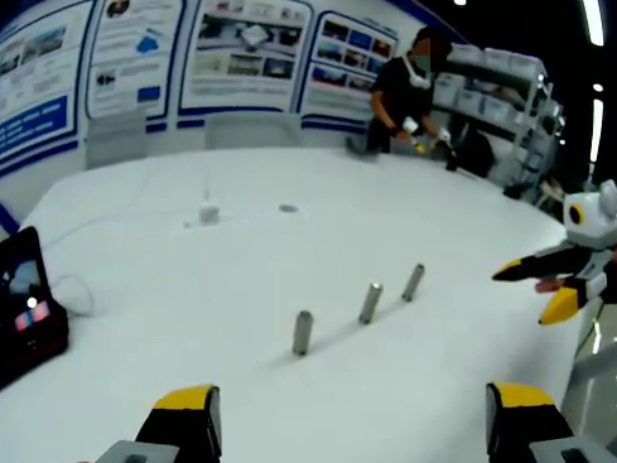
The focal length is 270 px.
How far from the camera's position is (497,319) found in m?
0.324

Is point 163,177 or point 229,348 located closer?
point 229,348

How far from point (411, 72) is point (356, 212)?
116.2 centimetres

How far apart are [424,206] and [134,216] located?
0.738m

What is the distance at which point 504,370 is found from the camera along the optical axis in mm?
238

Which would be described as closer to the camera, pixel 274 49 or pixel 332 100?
pixel 274 49

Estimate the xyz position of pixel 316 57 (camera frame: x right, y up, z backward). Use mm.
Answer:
(5, 1520, -1979)

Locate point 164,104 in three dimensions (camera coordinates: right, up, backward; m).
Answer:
(-1.079, 0.951, -1.605)

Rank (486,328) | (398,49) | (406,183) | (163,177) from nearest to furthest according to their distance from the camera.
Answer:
(486,328), (163,177), (406,183), (398,49)

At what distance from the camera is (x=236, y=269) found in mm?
364

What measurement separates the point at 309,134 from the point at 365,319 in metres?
2.316

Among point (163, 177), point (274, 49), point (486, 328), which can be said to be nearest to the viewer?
point (486, 328)

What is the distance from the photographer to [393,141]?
4.892 ft

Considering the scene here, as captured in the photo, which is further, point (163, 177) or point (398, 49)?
point (398, 49)

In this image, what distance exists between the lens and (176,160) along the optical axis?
81.3 centimetres

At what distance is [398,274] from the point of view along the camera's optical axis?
40.3 cm

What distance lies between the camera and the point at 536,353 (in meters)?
0.258

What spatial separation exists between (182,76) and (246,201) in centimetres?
168.0

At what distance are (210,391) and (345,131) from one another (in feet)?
8.896

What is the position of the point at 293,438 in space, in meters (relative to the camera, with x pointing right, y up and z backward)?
(-0.019, -0.168, -0.173)

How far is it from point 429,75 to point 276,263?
1.506 metres

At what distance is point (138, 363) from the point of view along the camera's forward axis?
0.683 feet

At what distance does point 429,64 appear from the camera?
3.872 feet
